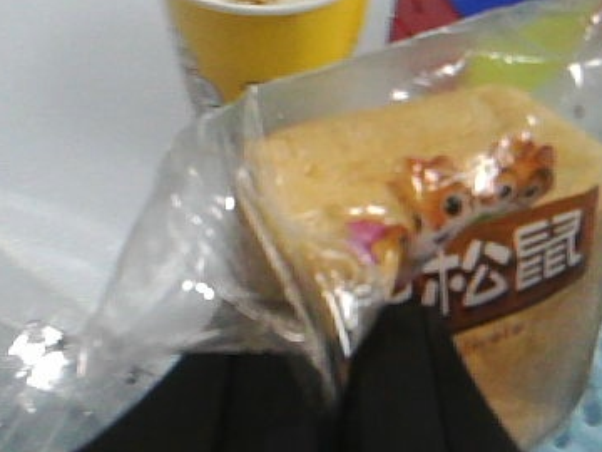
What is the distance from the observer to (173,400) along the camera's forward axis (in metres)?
0.089

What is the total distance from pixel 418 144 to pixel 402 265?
0.020 metres

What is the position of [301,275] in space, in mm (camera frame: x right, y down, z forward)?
(0, 6, 105)

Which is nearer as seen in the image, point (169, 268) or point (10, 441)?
point (169, 268)

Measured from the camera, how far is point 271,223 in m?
0.111

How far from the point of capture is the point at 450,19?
1.571 ft

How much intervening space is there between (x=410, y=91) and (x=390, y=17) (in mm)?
471

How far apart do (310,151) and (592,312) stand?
61 mm

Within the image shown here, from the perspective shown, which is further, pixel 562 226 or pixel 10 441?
pixel 10 441

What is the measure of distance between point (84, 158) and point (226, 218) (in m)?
0.447

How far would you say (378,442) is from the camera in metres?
0.085

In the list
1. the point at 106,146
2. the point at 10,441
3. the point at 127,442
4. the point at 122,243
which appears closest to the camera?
the point at 127,442

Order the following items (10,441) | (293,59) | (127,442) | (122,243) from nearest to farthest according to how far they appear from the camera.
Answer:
(127,442) → (293,59) → (10,441) → (122,243)

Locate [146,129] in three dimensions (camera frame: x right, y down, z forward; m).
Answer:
(-0.104, -0.065, 0.551)

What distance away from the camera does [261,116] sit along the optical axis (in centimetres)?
12.7

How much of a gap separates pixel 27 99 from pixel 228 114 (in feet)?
1.564

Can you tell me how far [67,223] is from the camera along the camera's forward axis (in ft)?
1.688

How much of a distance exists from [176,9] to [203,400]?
0.325 m

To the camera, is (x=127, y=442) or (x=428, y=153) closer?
(x=127, y=442)

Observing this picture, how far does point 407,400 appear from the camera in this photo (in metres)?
0.092

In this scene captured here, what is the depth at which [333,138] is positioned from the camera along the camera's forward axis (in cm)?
12.2

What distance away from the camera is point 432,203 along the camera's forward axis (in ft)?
0.380

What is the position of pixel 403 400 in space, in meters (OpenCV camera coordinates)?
(0.011, 0.019, 0.092)
